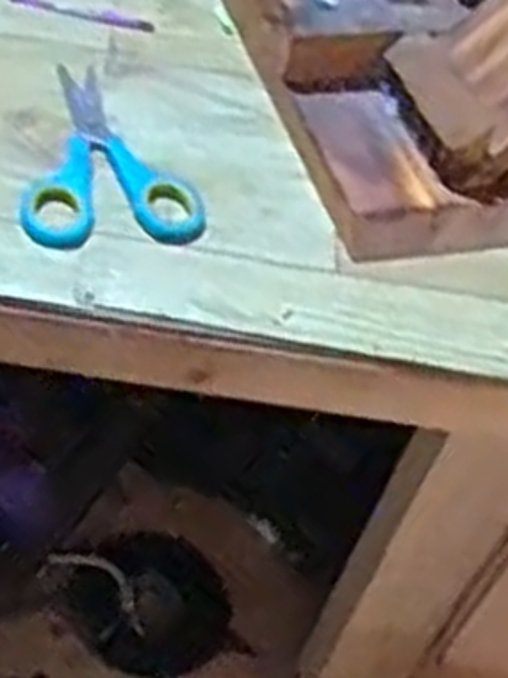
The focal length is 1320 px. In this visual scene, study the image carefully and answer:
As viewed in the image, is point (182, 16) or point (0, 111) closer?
point (0, 111)

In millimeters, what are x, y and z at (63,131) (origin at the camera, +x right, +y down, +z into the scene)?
(-87, -95, 597)

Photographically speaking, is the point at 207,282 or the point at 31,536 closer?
the point at 207,282

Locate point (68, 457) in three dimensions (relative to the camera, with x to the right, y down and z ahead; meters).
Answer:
(-0.111, 0.071, 0.790)

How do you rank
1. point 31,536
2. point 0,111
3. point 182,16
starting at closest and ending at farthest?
point 0,111, point 182,16, point 31,536

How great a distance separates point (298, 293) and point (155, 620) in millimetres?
341

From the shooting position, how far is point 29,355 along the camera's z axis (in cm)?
55.3

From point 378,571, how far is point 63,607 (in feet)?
0.763

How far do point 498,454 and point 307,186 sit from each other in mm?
148

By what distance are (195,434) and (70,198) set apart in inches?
10.98

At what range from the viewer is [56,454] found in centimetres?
78.7

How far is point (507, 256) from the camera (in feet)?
1.980

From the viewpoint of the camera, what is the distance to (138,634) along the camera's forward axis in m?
0.827

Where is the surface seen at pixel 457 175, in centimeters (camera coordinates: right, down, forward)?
(9.2, -7.4, 59.8)

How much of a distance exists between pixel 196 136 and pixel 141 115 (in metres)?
0.029

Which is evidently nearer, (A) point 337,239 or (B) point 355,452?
(A) point 337,239

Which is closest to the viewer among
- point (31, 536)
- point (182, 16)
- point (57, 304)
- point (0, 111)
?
point (57, 304)

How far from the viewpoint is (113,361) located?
21.83 inches

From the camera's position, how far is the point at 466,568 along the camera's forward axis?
0.670 m

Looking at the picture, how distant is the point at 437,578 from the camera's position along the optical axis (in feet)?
2.218

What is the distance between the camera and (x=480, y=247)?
1.974 feet

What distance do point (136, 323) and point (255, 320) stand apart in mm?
50

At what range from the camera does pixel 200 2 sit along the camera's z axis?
0.687 meters
